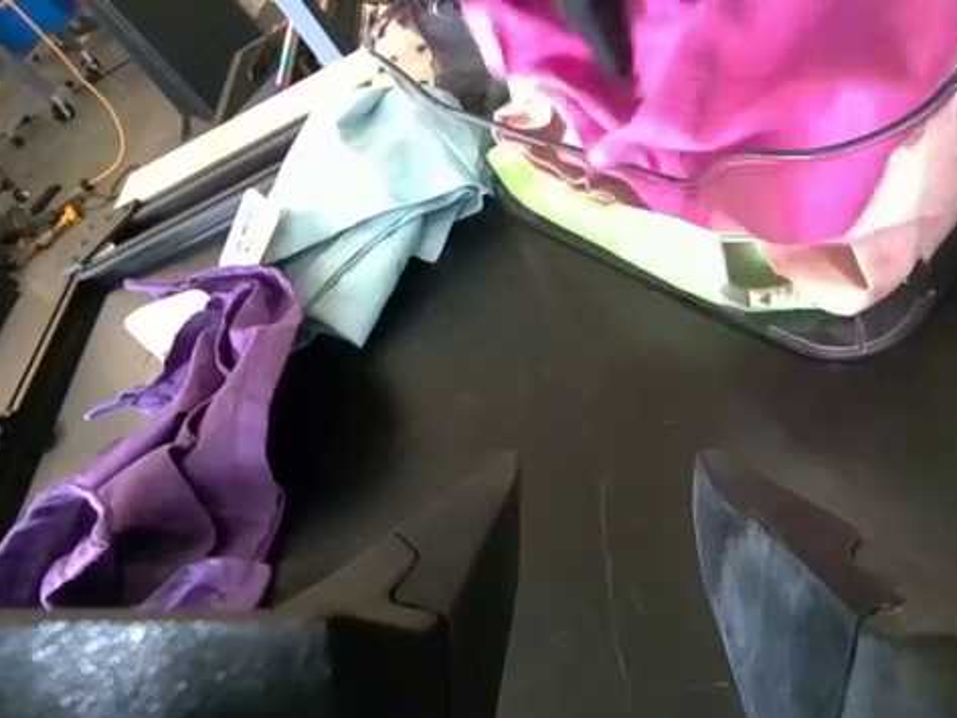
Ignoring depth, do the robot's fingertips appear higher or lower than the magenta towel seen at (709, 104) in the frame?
Lower
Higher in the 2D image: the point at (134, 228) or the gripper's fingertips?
The point at (134, 228)
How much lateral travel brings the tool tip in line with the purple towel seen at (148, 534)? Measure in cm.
Left: 17.0 cm
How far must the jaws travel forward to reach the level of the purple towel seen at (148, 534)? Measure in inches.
Around 4.8 in
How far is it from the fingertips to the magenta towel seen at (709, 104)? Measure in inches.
Around 5.2 in
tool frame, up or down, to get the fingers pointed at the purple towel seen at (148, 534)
Down
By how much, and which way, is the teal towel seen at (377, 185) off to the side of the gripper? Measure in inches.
Left: 4.0 in
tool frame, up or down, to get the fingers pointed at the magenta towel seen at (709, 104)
Up
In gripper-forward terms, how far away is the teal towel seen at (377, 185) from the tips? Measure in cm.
Around 24.7 cm
